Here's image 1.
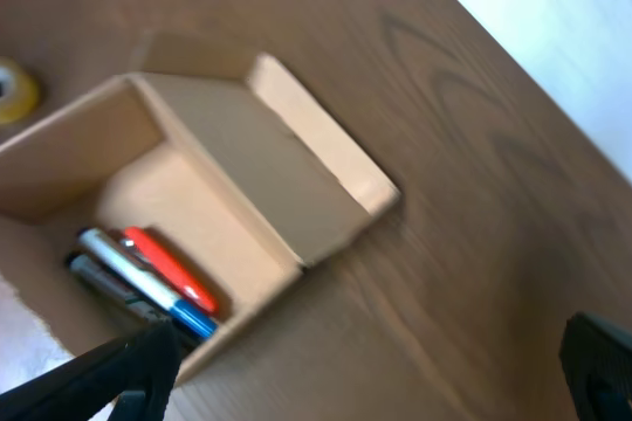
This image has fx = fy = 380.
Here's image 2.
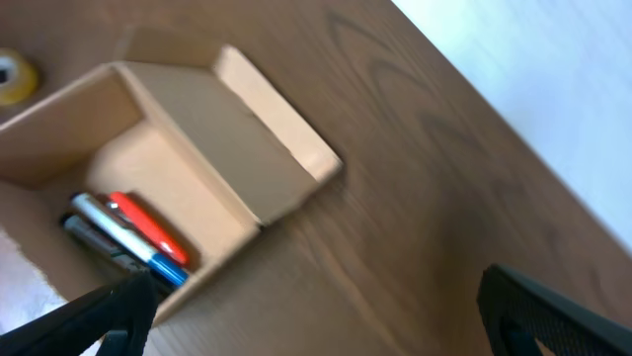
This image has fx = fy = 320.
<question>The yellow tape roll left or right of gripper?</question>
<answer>Left.</answer>
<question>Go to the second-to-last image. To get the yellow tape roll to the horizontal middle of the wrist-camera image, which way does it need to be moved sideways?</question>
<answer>Right.</answer>
